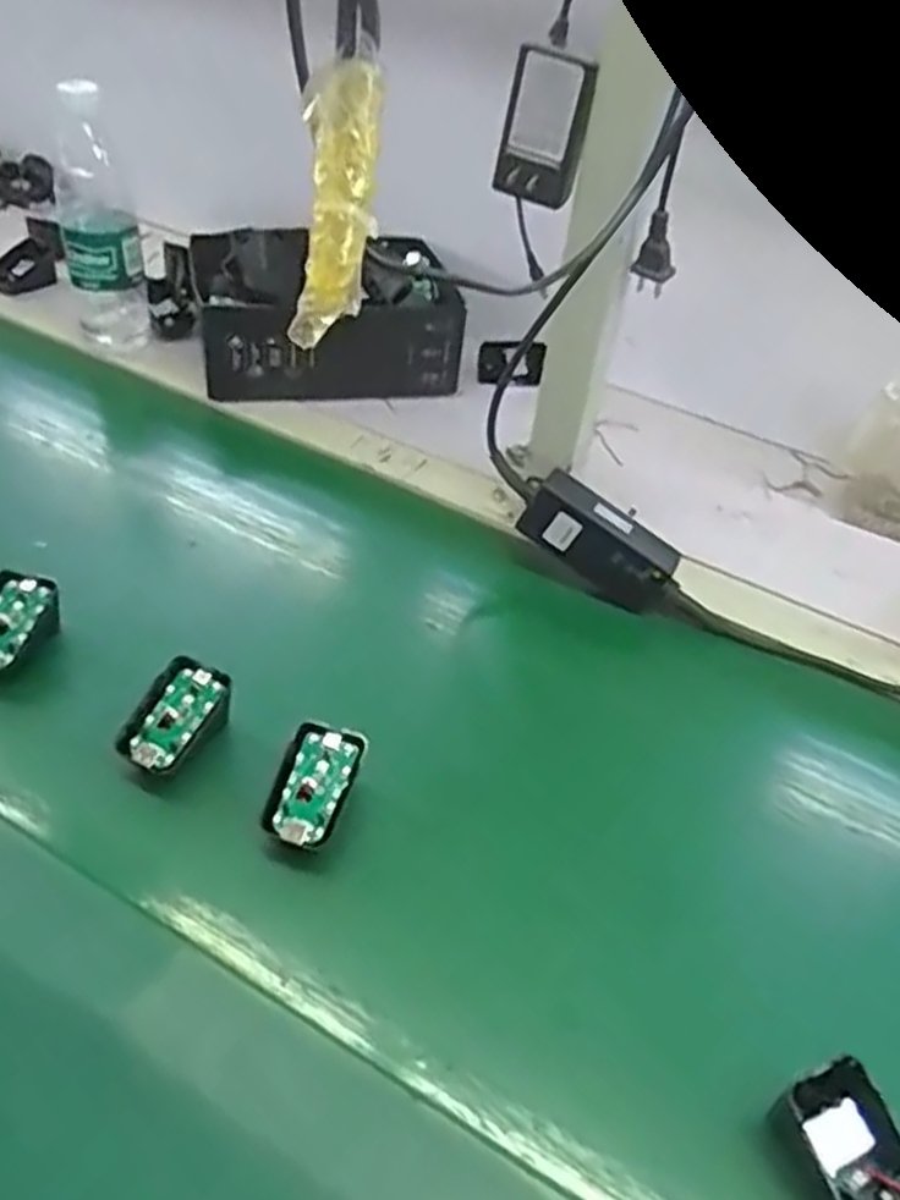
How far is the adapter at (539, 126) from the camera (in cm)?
54.8
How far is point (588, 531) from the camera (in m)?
0.65
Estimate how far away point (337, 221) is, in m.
0.23
